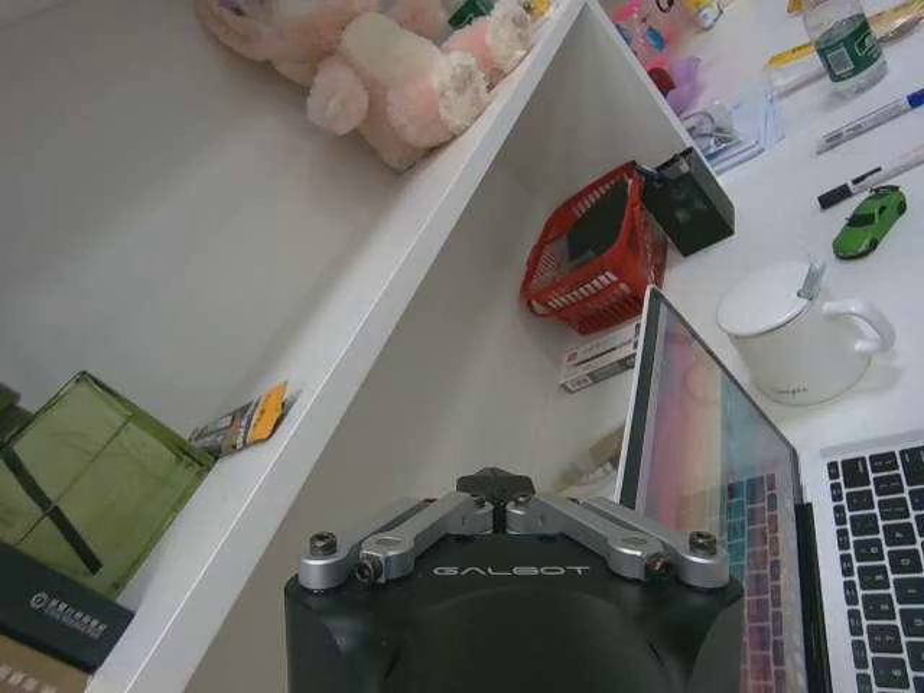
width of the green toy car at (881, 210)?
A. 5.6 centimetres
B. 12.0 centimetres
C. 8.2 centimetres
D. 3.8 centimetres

D.

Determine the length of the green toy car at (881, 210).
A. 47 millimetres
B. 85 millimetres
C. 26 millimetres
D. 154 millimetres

B.

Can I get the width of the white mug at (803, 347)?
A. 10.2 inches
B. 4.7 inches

B.

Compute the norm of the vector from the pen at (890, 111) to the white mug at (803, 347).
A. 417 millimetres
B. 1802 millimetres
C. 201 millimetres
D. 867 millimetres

A.

